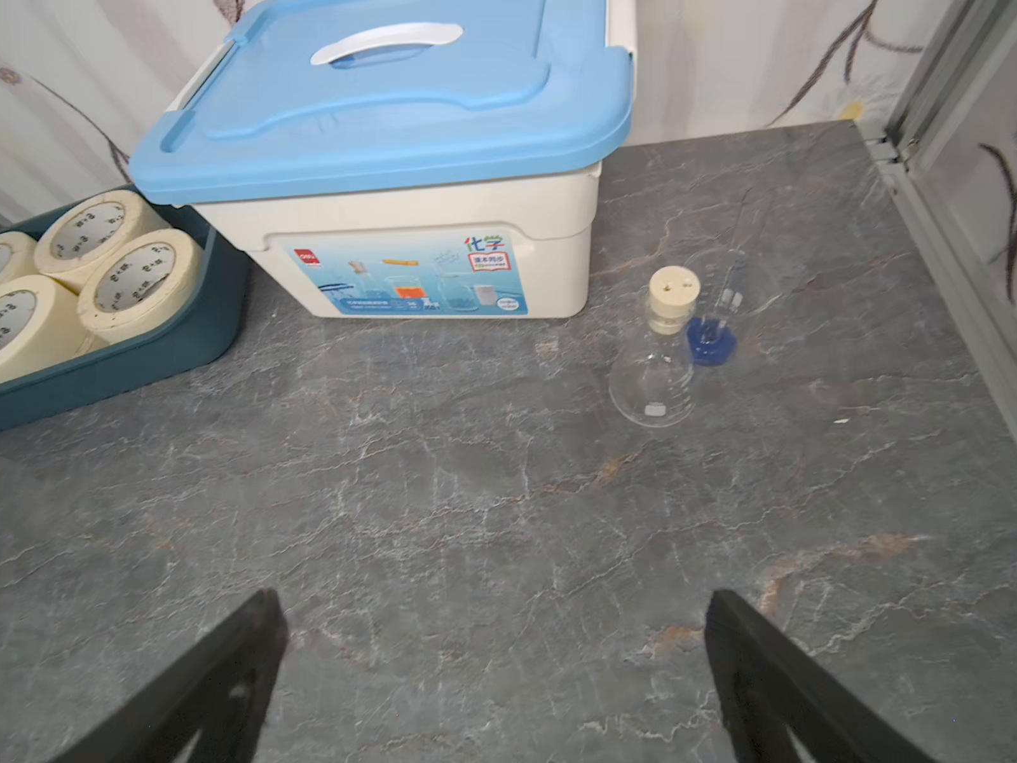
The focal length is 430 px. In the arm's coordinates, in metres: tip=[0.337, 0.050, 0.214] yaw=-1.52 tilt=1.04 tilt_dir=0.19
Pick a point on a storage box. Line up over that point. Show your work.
Storage box: pixel (386, 141)
Going straight down, the gripper lands at: (566, 646)
Offset right in the picture ≈ -0.071 m
Offset up in the picture ≈ 0.228 m
Picture right, in the arm's axes = (cos(yaw), sin(yaw)) = (cos(-1.52), sin(-1.52)) = (0.051, -0.999)
Picture up, in the arm's axes = (-sin(yaw), cos(yaw)) = (0.999, 0.051)
Move = offset right · picture right + offset up · picture up = -0.071 · (0.051, -0.999) + 0.228 · (0.999, 0.051) = (0.224, 0.083) m
Goal = tip + move = (0.337, 0.050) + (0.224, 0.083) = (0.561, 0.133) m
Length of the move = √(0.224² + 0.083²) = 0.239 m
Lined up to begin with (within 0.02 m)? 0.239 ≥ 0.02, so no
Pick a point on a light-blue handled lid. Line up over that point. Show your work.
Light-blue handled lid: pixel (351, 93)
Going straight down, the gripper lands at: (566, 646)
Offset right in the picture ≈ -0.101 m
Offset up in the picture ≈ 0.282 m
Picture right, in the arm's axes = (cos(yaw), sin(yaw)) = (cos(-1.52), sin(-1.52)) = (0.051, -0.999)
Picture up, in the arm's axes = (-sin(yaw), cos(yaw)) = (0.999, 0.051)
Move = offset right · picture right + offset up · picture up = -0.101 · (0.051, -0.999) + 0.282 · (0.999, 0.051) = (0.277, 0.115) m
Goal = tip + move = (0.337, 0.050) + (0.277, 0.115) = (0.614, 0.165) m
Length of the move = √(0.277² + 0.115²) = 0.300 m
Lined up to begin with (within 0.02 m)? 0.300 ≥ 0.02, so no
